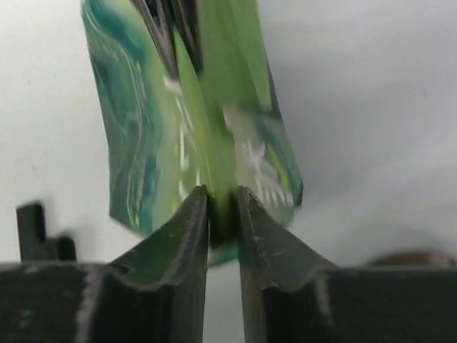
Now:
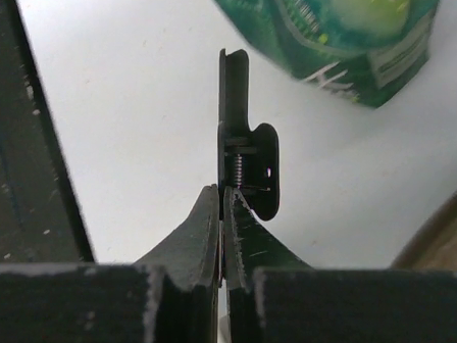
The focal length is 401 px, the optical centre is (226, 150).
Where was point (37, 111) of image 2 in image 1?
out of view
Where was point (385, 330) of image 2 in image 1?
on the gripper
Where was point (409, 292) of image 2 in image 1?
on the gripper
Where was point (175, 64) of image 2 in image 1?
[58, 114]
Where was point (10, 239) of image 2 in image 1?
out of view
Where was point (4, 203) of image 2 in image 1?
out of view
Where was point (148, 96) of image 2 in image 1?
[20, 142]
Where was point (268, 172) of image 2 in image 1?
moved
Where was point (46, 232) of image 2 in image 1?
out of view
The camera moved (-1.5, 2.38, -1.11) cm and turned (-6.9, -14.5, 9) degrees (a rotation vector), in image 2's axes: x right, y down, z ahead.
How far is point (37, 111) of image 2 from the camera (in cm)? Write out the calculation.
Match in image 1: out of view, so can't triangulate
Depth by eye ≈ 43.8 cm
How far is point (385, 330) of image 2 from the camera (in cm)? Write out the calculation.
Match in image 1: it moves with the camera, so can't triangulate
Depth by eye ≈ 3.1 cm
